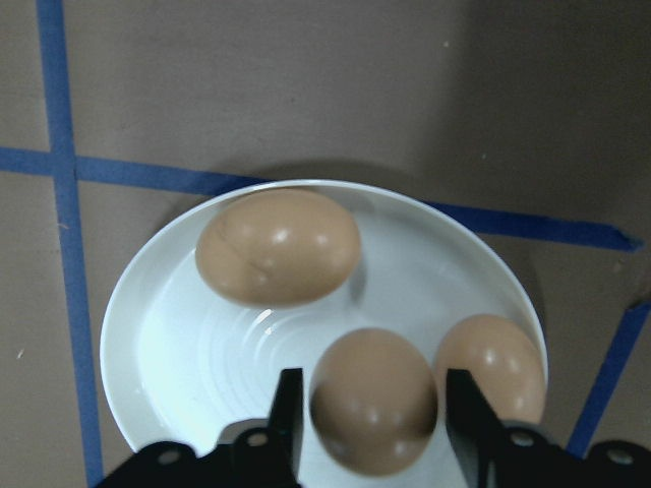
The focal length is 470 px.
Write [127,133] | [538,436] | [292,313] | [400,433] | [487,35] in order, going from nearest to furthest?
1. [538,436]
2. [400,433]
3. [487,35]
4. [127,133]
5. [292,313]

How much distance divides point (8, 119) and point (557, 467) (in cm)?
21.1

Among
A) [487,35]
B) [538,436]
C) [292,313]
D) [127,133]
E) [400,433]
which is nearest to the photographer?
[538,436]

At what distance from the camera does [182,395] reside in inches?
8.61

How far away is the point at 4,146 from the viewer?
7.21 inches

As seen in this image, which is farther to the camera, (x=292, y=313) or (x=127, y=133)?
(x=292, y=313)

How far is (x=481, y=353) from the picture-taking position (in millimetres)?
169

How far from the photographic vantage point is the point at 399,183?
17.9 centimetres

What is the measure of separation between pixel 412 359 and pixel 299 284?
44 mm

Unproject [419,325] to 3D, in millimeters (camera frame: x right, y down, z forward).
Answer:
(37, 34, 196)

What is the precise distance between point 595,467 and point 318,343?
12.2 cm

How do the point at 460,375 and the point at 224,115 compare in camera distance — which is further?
the point at 224,115

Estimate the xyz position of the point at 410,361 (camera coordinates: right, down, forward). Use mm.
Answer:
(25, 36, 145)

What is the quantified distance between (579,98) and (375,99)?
7.0 centimetres

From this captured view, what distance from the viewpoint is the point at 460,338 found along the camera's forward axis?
0.174 meters

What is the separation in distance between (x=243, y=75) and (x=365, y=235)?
73 mm

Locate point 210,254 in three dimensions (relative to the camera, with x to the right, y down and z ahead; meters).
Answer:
(-0.040, 0.003, 0.158)

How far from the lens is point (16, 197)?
19.1 centimetres

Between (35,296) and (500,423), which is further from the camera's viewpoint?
(35,296)

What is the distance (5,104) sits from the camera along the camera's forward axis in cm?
17.7

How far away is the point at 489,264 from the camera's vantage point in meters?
0.171

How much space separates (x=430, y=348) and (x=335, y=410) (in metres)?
0.073

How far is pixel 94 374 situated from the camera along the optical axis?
0.734 ft
